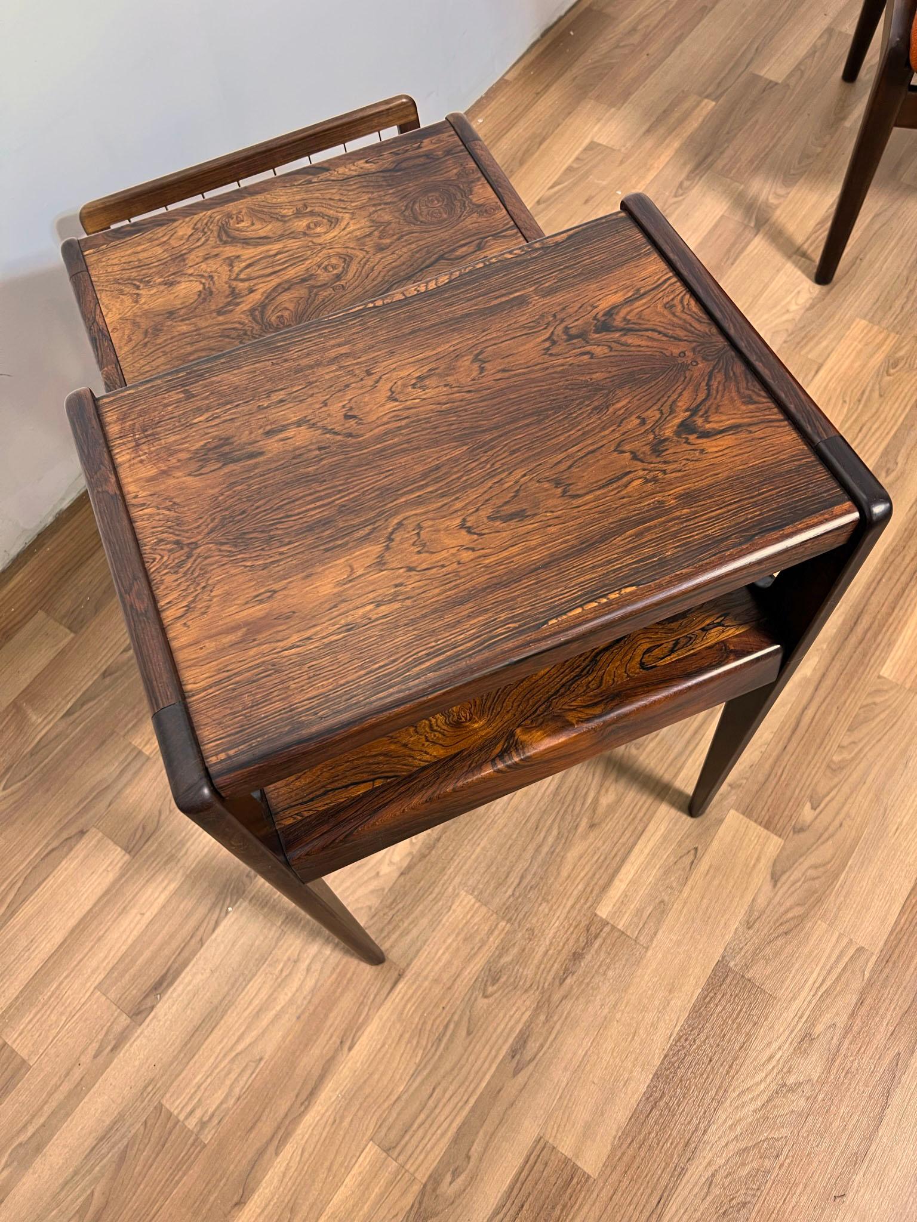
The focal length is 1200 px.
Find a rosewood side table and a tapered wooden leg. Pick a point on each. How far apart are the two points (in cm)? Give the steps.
Rosewood side table: at (465, 544), depth ≈ 87.8 cm
Tapered wooden leg: at (795, 616), depth ≈ 100.2 cm
Gap in the image plane ≈ 28.2 cm
Depth gap = 100.2 - 87.8 = 12.4 cm
Total distance = √(gap in the image plane² + depth gap²) = √(28.2² + 12.4²) = 30.8 cm
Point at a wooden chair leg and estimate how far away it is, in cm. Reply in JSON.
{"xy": [862, 164], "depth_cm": 153.4}
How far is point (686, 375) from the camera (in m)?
0.926
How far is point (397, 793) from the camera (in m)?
0.990
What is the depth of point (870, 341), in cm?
168.0
